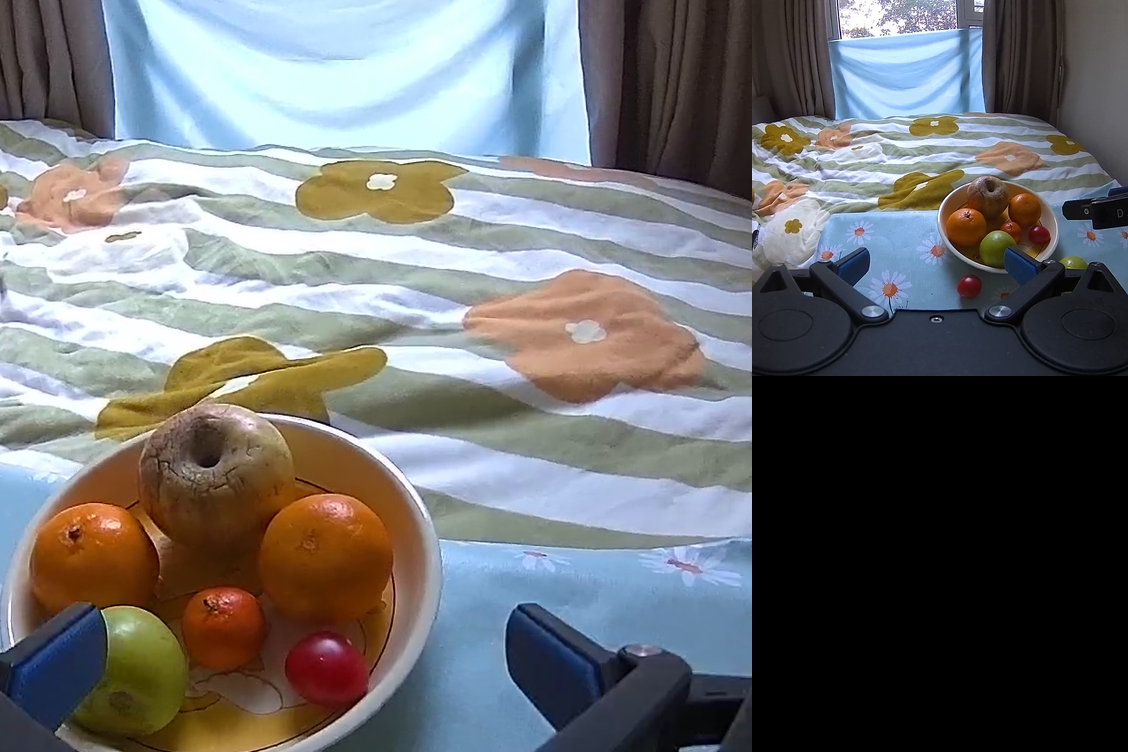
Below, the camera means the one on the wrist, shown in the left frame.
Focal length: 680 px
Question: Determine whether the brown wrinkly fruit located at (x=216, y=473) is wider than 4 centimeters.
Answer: yes

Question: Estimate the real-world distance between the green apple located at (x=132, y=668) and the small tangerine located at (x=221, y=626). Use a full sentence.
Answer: As the crow flies, the green apple located at (x=132, y=668) to the small tangerine located at (x=221, y=626) is 4.4 centimeters.

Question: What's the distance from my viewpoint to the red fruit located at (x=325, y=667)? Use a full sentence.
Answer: The image puts the red fruit located at (x=325, y=667) at a depth of 25.8 centimeters.

